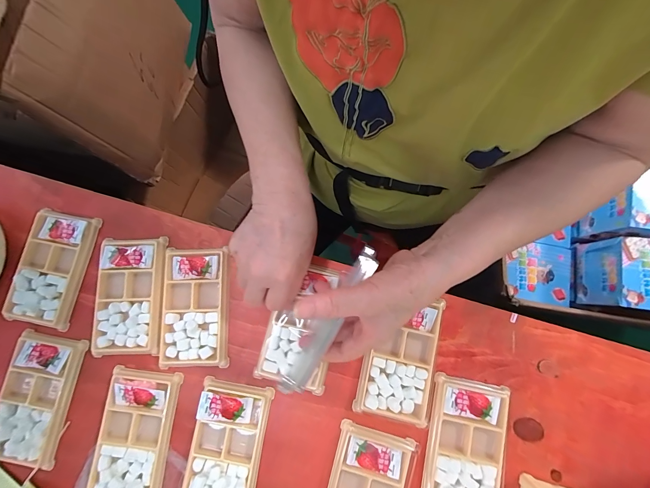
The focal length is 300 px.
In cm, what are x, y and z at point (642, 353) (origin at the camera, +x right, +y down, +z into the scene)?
(35.3, 12.1, 33.6)

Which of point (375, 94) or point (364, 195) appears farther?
point (364, 195)

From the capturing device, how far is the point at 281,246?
28.7cm

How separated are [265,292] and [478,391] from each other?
0.250 meters

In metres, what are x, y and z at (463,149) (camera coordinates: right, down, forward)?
(0.123, -0.083, 0.268)

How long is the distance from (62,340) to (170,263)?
0.494ft

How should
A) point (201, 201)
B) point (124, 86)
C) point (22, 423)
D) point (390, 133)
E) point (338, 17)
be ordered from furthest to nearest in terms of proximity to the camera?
point (201, 201)
point (124, 86)
point (22, 423)
point (390, 133)
point (338, 17)

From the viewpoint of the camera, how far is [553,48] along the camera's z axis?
0.572 feet

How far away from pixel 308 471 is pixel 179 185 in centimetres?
95.2

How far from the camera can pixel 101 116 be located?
57.7 cm

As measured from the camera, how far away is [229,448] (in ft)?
1.078

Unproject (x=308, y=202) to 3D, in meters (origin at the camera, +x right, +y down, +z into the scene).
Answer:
(-0.017, -0.041, 0.300)

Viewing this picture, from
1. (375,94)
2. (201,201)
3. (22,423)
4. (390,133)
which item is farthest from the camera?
(201,201)

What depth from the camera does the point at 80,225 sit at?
0.369m

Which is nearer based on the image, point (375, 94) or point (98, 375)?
point (375, 94)

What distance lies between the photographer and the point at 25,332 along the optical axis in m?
0.357

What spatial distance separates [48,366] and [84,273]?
0.353ft

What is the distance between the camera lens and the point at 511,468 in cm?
31.7

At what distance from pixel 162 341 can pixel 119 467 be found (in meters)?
0.134

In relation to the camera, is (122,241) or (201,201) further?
(201,201)

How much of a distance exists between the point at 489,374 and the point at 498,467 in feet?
0.288

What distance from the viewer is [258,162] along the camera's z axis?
0.304 meters

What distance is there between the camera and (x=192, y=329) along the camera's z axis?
0.338 metres
